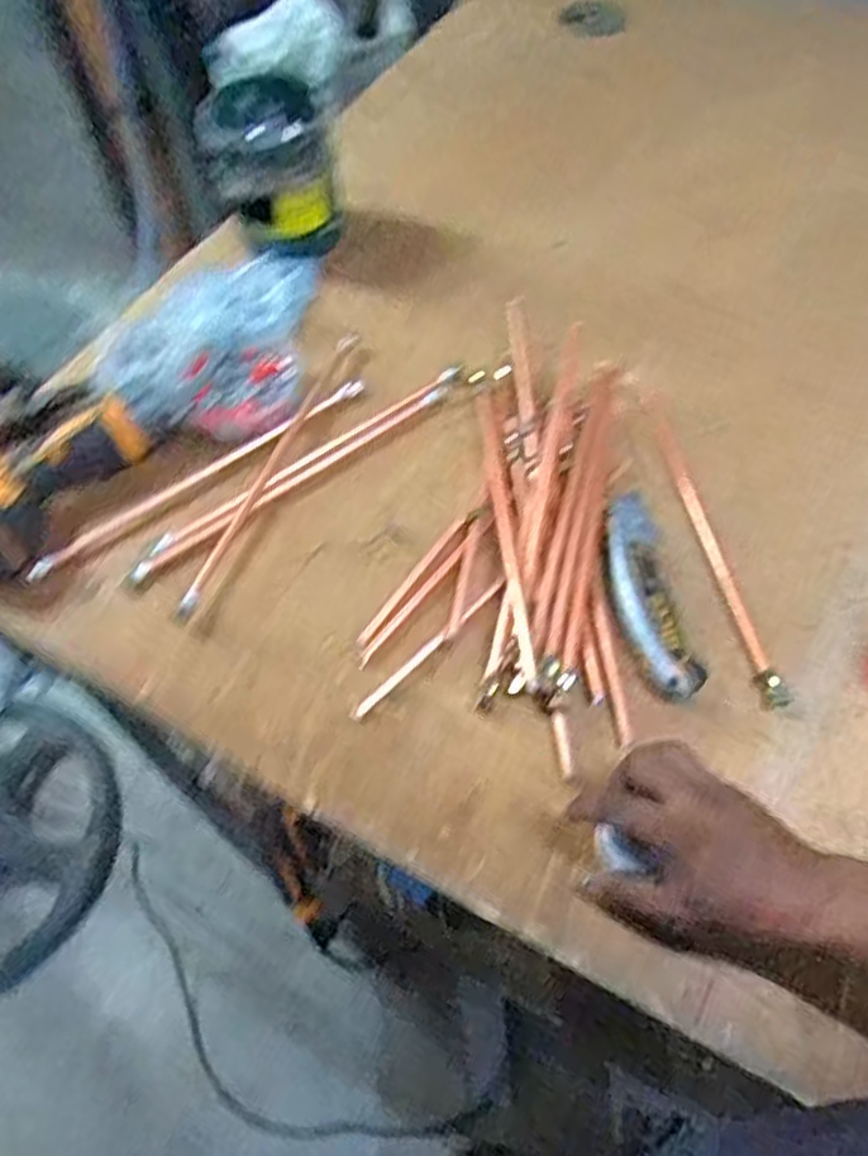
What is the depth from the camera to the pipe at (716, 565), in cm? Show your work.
Opposite edges: (640, 396), (780, 708)
True size across the line of sight ≈ 25.9 cm
Size in pixels = √((780 - 640)² + (708 - 396)²) = 342 px
Focal length ≈ 860 px
Distance = focal length × true size / size in pixels = 860 × 25.9 / 342 = 65.1 cm
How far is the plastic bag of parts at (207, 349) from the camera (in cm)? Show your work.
Opposite edges: (93, 375), (301, 374)
True size across the line of sight ≈ 18.5 cm
Size in pixels = √((301 - 93)² + (375 - 374)²) = 208 px
Distance = focal length × true size / size in pixels = 860 × 18.5 / 208 = 76.5 cm
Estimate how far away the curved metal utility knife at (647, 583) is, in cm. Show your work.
Opposite edges: (611, 499), (683, 701)
True size across the line of sight ≈ 15.4 cm
Size in pixels = √((683 - 611)² + (701 - 499)²) = 214 px
Distance = focal length × true size / size in pixels = 860 × 15.4 / 214 = 61.9 cm
